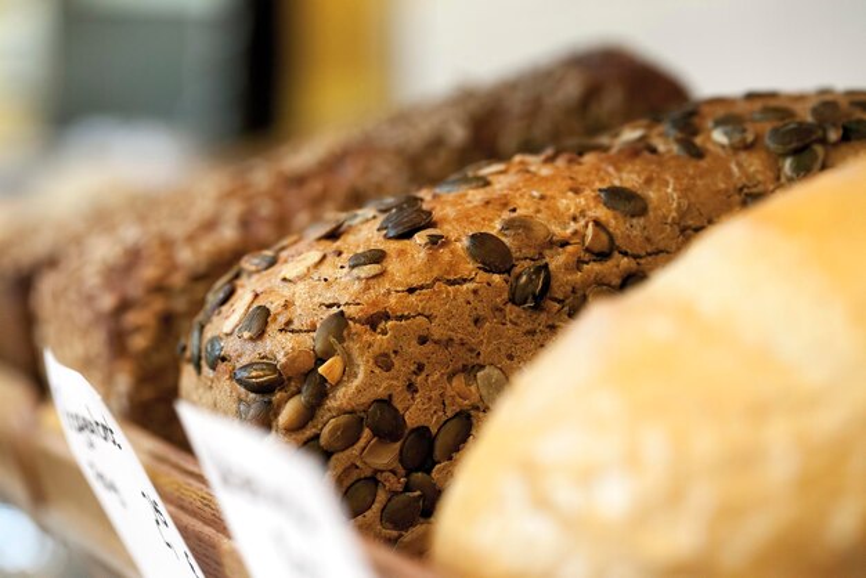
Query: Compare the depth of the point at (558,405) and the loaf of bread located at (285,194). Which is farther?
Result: The farther one is the loaf of bread located at (285,194).
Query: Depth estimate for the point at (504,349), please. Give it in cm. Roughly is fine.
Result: 41 centimetres or so.
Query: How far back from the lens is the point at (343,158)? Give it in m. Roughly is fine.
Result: Maybe 0.57 metres.
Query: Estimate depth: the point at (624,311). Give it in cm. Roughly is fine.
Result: Its depth is about 34 centimetres.
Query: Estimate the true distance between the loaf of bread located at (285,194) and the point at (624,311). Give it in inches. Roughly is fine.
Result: Around 9 inches.
